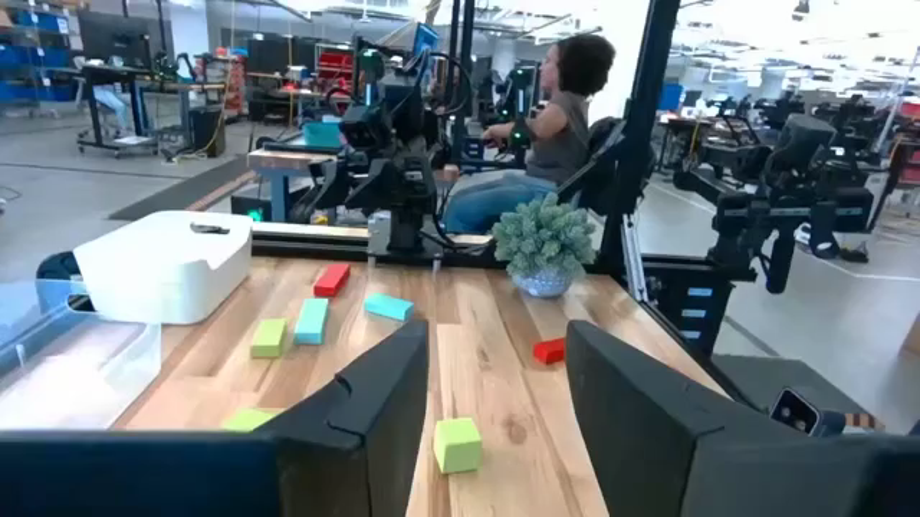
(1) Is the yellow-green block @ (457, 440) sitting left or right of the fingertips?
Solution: Left.
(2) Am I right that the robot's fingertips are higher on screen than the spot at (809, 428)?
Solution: Yes.
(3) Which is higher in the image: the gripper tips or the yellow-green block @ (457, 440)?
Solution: The gripper tips.
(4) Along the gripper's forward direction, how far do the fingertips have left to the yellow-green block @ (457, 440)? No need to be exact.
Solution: 19 centimeters.
